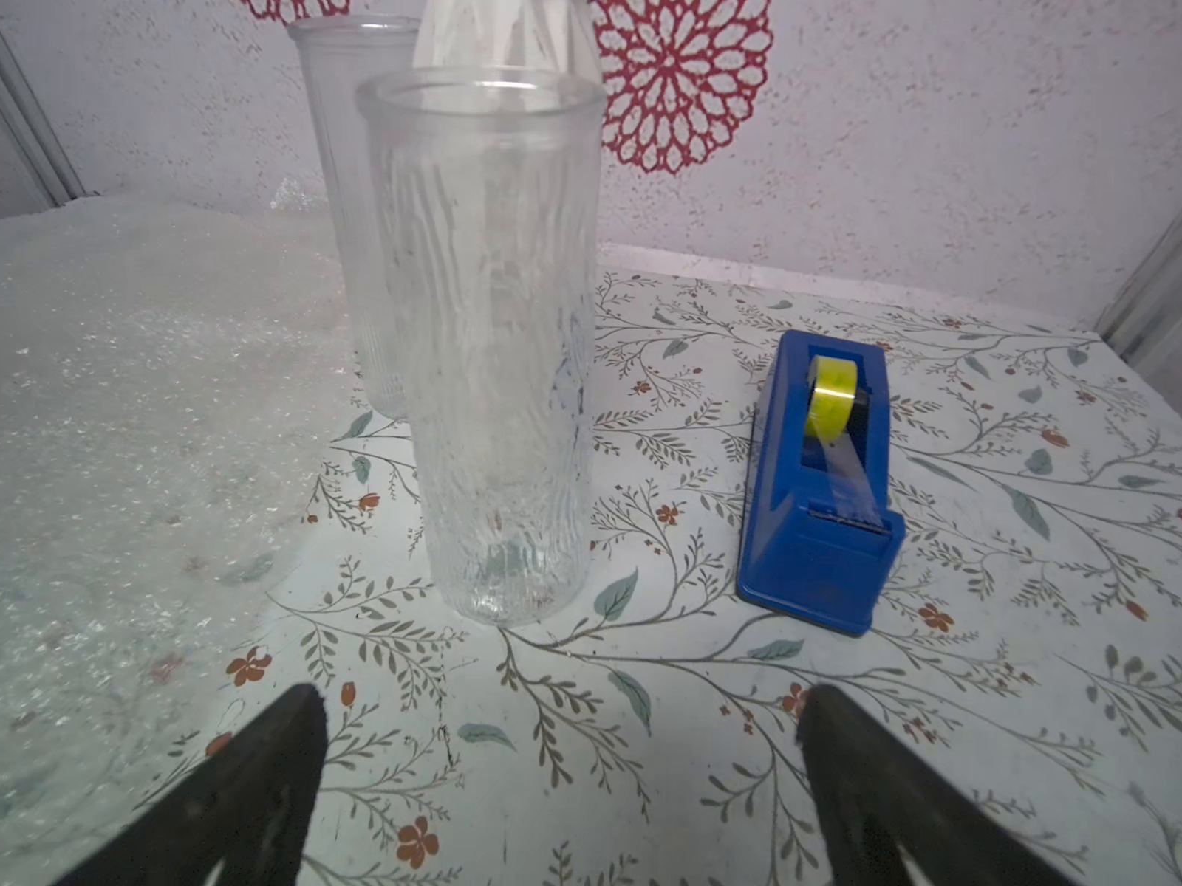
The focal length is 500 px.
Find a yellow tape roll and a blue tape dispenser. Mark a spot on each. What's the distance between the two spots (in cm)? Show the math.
Yellow tape roll: pixel (829, 371), depth ≈ 25.6 cm
Blue tape dispenser: pixel (824, 533), depth ≈ 21.0 cm
Difference across the image ≈ 7.5 cm
Depth difference = 25.6 − 21.0 = 4.6 cm
Straight-line distance = √(difference across the image² + depth difference²) = √(7.5² + 4.6²) = 8.8 cm
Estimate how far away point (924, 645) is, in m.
0.24
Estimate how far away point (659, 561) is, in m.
0.27
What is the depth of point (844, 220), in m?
0.48
